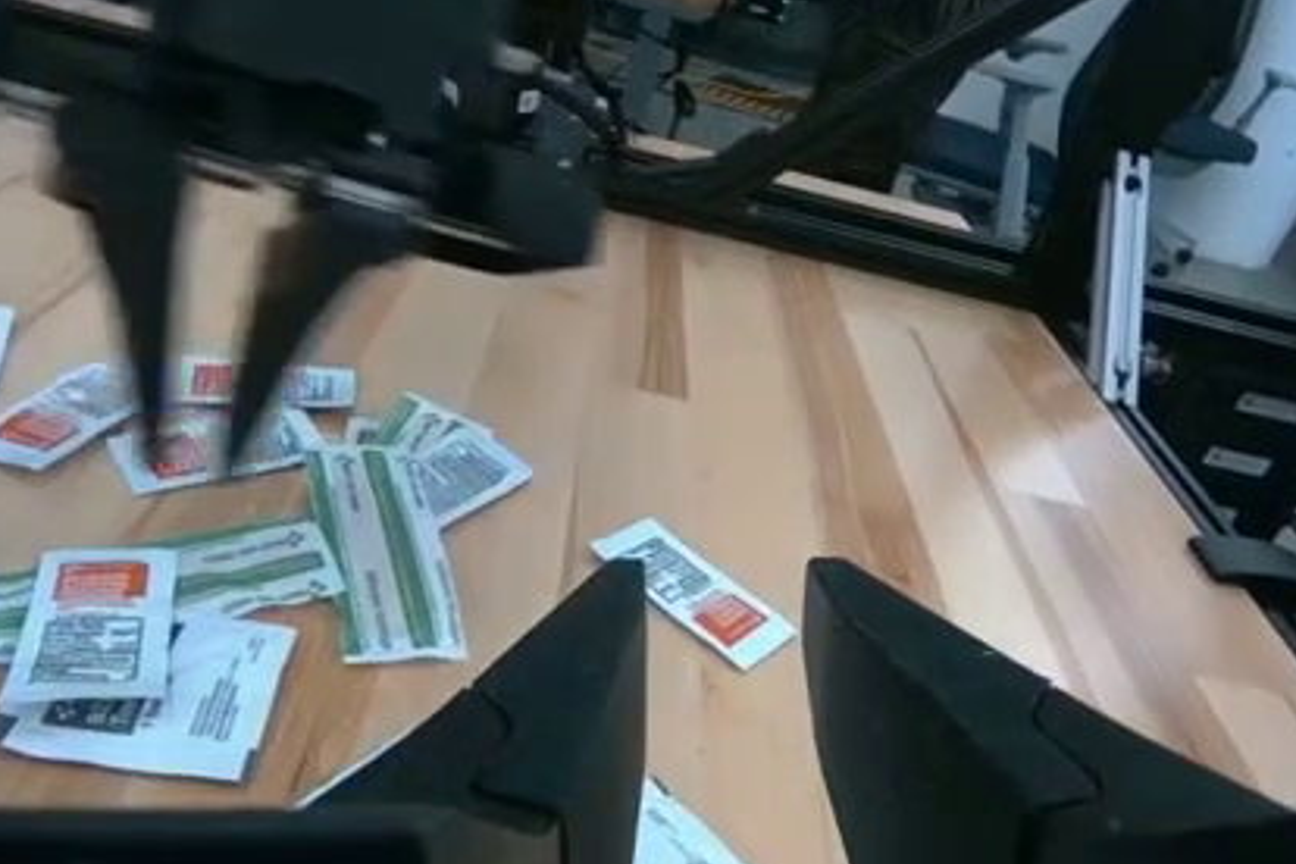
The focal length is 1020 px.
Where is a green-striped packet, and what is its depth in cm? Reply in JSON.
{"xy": [399, 602], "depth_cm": 28.5}
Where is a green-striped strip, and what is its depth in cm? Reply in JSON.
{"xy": [399, 533], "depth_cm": 31.0}
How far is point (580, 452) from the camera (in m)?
0.373
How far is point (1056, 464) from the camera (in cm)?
45.8
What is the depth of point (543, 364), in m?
0.422
